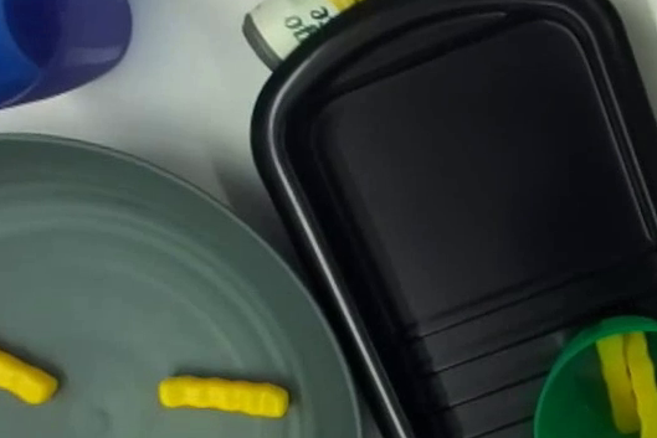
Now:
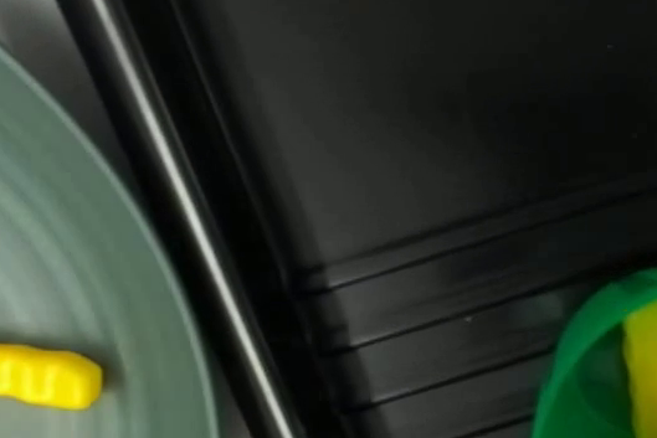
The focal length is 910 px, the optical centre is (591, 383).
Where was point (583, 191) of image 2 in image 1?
[571, 269]
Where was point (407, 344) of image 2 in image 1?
[469, 369]
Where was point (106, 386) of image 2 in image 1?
[291, 403]
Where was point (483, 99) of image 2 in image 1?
[506, 218]
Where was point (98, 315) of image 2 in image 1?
[285, 361]
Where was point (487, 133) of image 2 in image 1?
[510, 238]
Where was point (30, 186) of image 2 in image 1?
[247, 288]
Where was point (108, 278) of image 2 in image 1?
[291, 338]
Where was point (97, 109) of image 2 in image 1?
[281, 239]
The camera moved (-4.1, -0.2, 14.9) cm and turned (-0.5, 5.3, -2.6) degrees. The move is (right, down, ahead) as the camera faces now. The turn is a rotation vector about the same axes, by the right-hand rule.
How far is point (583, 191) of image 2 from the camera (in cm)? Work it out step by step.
Same point in image 1: (571, 269)
Lens distortion: small
Without the rotation = (571, 269) rotated by (0.5, -5.3, 2.6) degrees = (492, 257)
Shift in x = 492 − 583 = -91 px
Pixels from centre = 492 − 591 = -99 px
Depth = (focal length × move right − pixels from centre × move ahead) ÷ shift = (910 × (-4.1) − (-99) × 14.9) ÷ (-91) = (-3731 − (-1475.1)) ÷ (-91) = -2255.9 ÷ (-91) = 24.8 cm
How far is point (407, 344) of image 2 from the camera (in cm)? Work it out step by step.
Same point in image 1: (469, 369)
Lens distortion: small
Without the rotation = (469, 369) rotated by (0.5, -5.3, 2.6) degrees = (383, 353)
Shift in x = 383 − 407 = -24 px
Pixels from centre = 383 − 591 = -208 px
Depth = (focal length × move right − pixels from centre × move ahead) ÷ shift = (910 × (-4.1) − (-208) × 14.9) ÷ (-24) = (-3731 − (-3099.2)) ÷ (-24) = -631.8 ÷ (-24) = 26.3 cm
